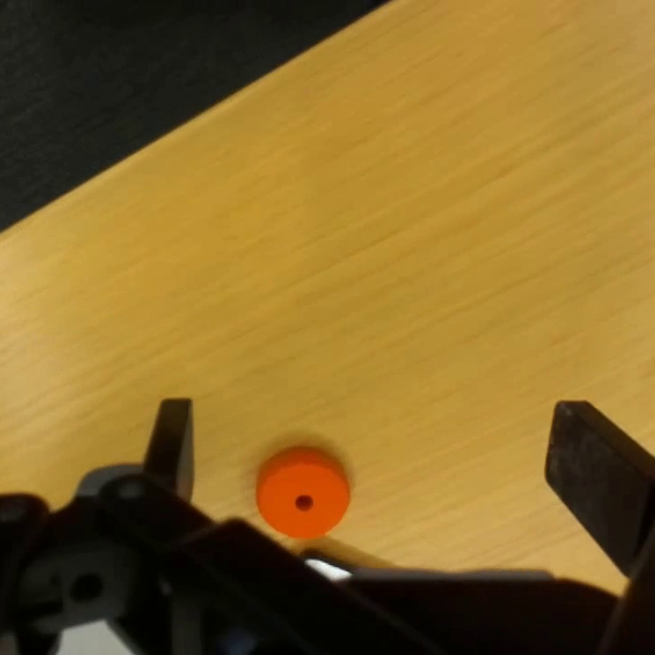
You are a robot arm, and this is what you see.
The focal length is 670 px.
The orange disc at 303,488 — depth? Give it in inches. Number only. 10.2
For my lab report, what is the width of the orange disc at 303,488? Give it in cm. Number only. 3.6
